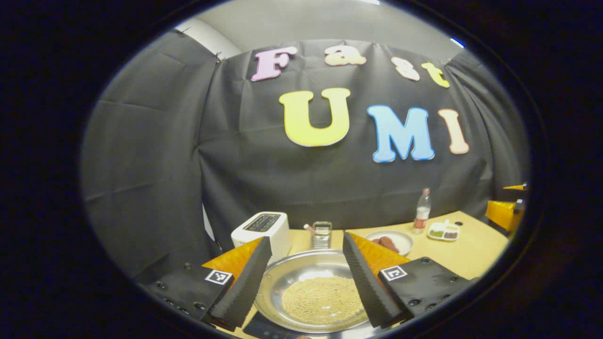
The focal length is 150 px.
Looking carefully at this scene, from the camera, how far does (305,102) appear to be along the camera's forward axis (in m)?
0.656

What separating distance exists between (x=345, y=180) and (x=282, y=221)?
0.344 m

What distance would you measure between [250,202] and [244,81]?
81.4 centimetres

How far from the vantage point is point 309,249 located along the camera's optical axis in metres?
0.522

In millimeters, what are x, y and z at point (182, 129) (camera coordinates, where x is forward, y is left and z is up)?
(582, 628, 258)

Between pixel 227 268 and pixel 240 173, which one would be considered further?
pixel 240 173

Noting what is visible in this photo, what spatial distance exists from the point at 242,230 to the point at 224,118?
0.668m

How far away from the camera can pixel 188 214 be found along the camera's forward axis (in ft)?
1.826

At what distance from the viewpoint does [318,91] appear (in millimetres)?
659

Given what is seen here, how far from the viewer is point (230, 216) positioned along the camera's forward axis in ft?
2.415

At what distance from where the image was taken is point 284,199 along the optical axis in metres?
0.698

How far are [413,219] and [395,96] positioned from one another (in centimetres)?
73.7

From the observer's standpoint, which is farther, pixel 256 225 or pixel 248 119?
pixel 248 119

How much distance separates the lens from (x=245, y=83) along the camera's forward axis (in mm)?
718

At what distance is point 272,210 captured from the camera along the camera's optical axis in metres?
0.714

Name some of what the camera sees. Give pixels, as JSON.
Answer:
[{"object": "induction cooktop", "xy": [264, 327]}, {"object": "pot", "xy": [301, 268]}, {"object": "small sectioned dish", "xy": [444, 231]}]

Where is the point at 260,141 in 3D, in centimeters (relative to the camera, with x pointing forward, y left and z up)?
(68.2, 18.9, 16.5)

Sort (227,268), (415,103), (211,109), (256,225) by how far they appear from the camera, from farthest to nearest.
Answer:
1. (211,109)
2. (415,103)
3. (256,225)
4. (227,268)
